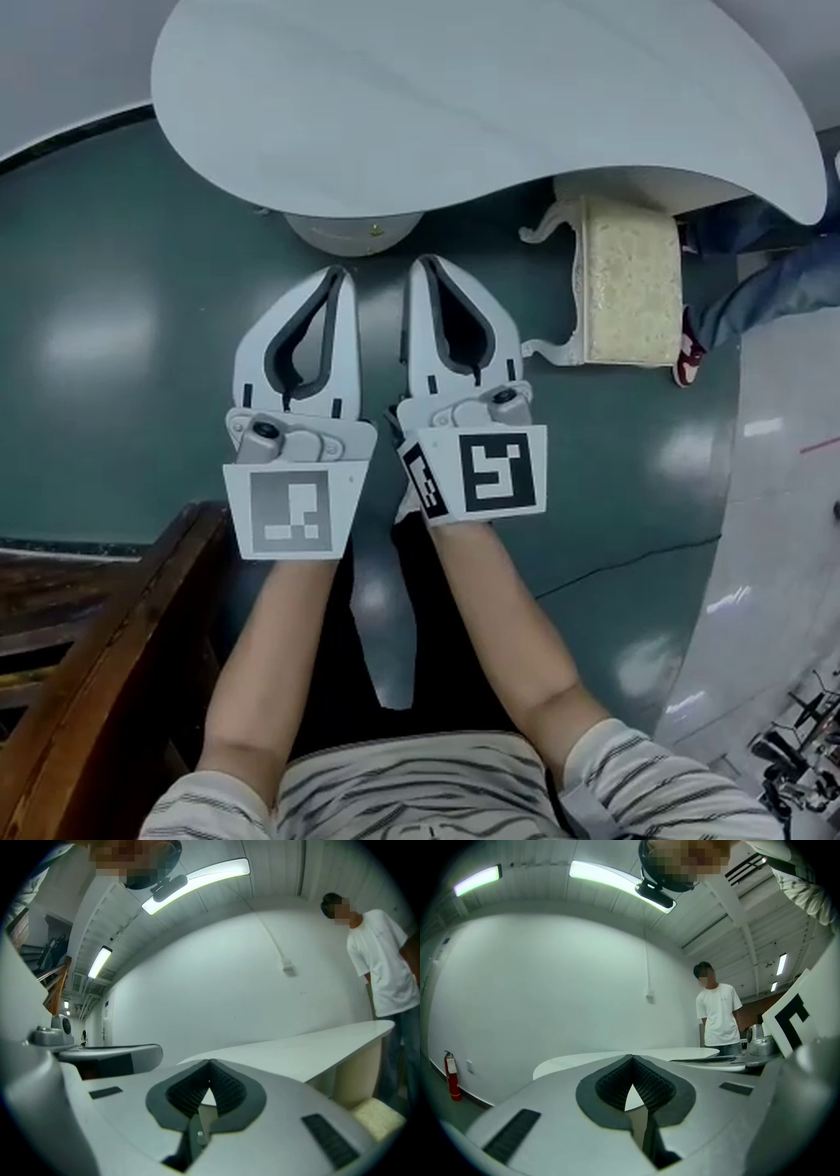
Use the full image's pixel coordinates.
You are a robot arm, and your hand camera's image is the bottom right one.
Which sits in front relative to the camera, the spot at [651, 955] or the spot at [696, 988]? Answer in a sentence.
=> Weighing the spot at [651, 955] against the spot at [696, 988] for camera distance, the nearer is the spot at [651, 955].
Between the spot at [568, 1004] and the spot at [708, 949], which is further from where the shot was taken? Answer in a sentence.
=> Between the spot at [708, 949] and the spot at [568, 1004], the object deeper in the scene is the spot at [708, 949].
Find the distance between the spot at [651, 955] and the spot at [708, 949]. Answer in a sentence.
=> As the crow flies, the spot at [651, 955] to the spot at [708, 949] is 1.81 m.
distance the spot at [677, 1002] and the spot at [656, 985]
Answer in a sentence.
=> distance from the spot at [677, 1002] to the spot at [656, 985] is roughly 0.39 m
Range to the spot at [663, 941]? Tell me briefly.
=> The spot at [663, 941] is at a depth of 1.45 m.
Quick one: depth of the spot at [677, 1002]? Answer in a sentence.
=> The spot at [677, 1002] has a depth from the camera of 1.26 m.
